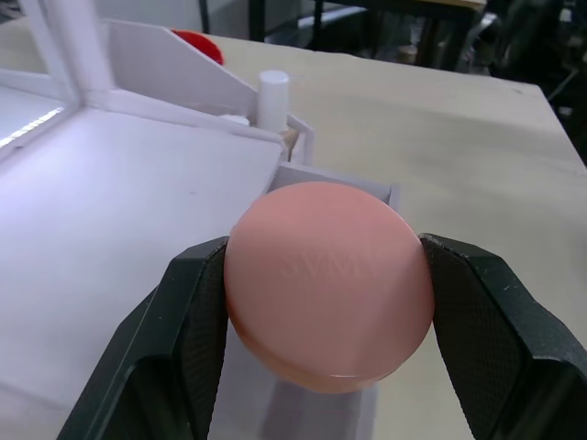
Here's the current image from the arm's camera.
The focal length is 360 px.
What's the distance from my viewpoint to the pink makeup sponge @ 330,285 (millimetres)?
I'd say 82 millimetres.
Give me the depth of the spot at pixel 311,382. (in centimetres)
Approximately 7.6 centimetres.
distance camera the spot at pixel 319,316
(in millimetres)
Around 79 millimetres.
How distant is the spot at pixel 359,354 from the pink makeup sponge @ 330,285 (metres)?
0.016 metres
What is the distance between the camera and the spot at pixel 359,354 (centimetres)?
About 7.6 centimetres.
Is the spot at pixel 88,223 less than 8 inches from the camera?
yes
